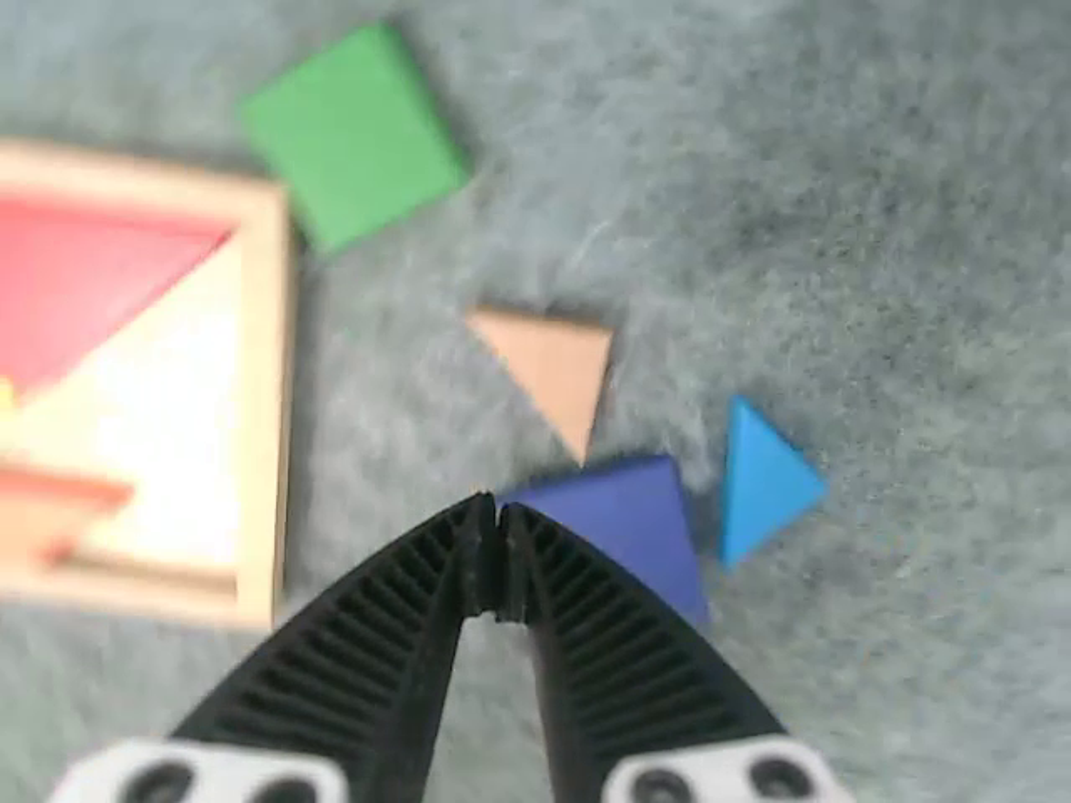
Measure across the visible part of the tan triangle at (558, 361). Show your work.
Real span ~ 2.4 cm
Edges: (524, 389), (600, 328)
Span in the image = sqrt((600 - 524)**2 + (389 - 328)**2) = 97 px
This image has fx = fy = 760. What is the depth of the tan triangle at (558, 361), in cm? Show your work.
Distance = focal length * real span / span in the image = 760 * 2.4 / 97 = 18.8 cm
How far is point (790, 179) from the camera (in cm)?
16.8
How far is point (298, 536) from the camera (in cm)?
20.9
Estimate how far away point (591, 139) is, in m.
0.165
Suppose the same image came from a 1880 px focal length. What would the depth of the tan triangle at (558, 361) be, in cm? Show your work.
Distance = focal length * real span / span in the image = 1880 * 2.4 / 97 = 46.5 cm
